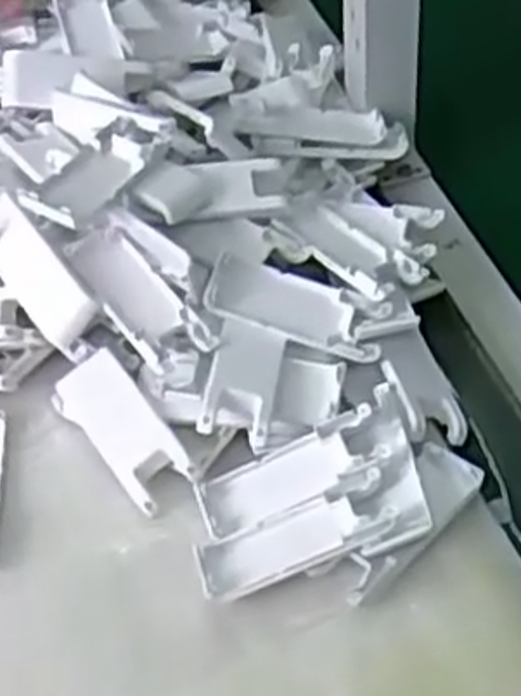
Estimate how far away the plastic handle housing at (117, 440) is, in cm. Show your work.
Edge pixels: (88, 357), (190, 477)
Actual size ≈ 9.0 cm
Size in the image = √((190 − 88)² + (477 − 357)²) = 157 px
Focal length ≈ 1100 px
Distance = focal length × actual size ÷ size in the image = 1100 × 9.0 ÷ 157 = 63.1 cm
